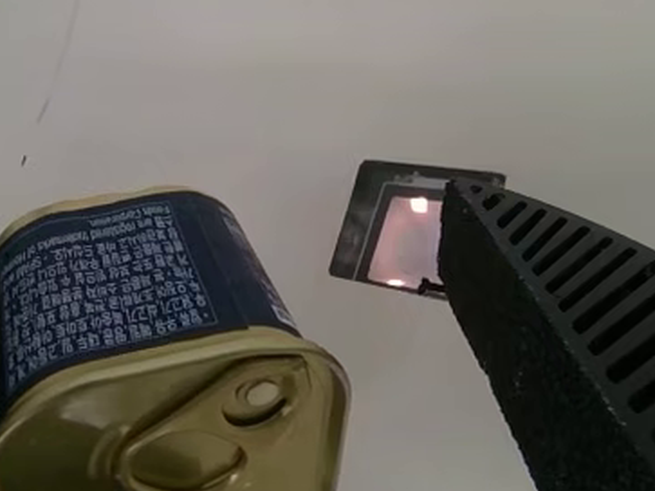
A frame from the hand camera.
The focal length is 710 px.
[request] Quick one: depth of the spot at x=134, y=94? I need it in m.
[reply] Looks like 0.393 m.
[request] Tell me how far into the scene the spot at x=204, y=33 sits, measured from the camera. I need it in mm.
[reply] Estimated at 380 mm.
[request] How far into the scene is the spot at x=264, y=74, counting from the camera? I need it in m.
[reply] The depth is 0.348 m.
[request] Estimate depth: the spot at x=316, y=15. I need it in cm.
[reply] 34.3 cm, roughly.
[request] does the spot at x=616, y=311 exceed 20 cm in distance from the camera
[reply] No.
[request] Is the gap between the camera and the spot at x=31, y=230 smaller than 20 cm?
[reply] Yes.
